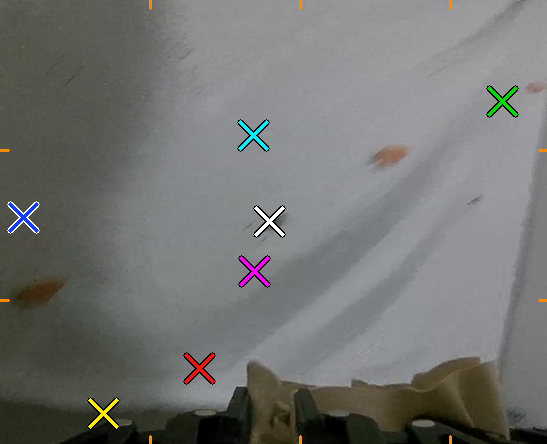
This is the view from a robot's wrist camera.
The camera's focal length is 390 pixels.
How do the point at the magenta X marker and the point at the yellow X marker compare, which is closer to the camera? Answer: The point at the yellow X marker sits closer.
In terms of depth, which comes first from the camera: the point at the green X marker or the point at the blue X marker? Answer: The point at the blue X marker is closest.
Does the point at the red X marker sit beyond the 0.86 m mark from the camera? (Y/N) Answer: N
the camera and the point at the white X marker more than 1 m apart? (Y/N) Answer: N
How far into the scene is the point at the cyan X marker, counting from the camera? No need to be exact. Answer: I'd say 0.49 m.
